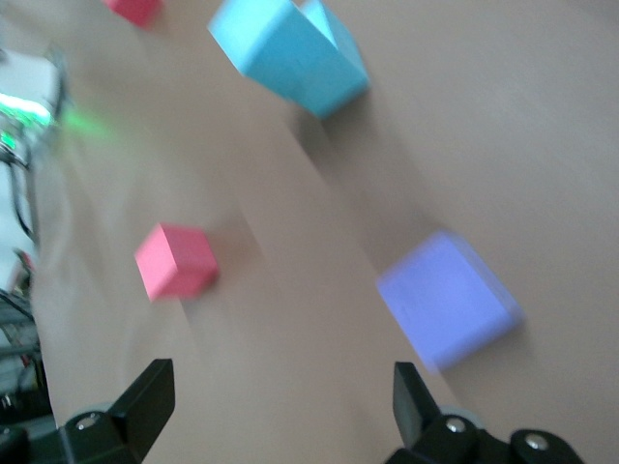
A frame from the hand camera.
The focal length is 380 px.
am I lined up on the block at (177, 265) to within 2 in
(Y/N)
N.
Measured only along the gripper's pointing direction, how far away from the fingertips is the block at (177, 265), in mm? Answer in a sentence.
Looking down the gripper's axis, the fingertips are behind the block at (177, 265) by 227 mm.
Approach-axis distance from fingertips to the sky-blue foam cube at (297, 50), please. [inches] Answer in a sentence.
The sky-blue foam cube at (297, 50) lies ahead of the gripper tips, along the gripper axis, by 6.2 in.
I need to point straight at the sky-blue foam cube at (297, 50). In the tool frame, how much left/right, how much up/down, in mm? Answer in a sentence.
To line the gripper up with the sky-blue foam cube at (297, 50) in its own frame, it should move 1 mm to the right and 190 mm up.
